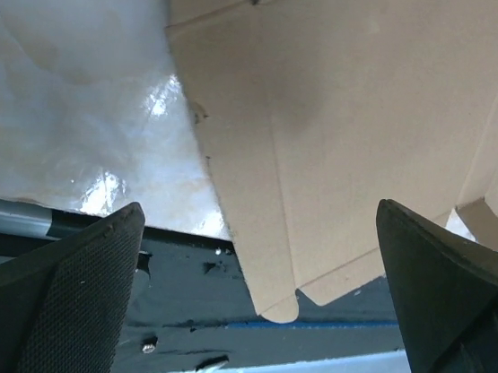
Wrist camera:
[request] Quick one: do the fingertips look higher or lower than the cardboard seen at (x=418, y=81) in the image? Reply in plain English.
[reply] The fingertips are lower in the image.
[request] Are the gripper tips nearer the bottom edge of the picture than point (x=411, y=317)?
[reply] No.
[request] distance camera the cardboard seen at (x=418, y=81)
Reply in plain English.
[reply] Roughly 182 mm.
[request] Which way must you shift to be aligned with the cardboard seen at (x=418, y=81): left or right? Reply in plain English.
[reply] Right, no doubt.
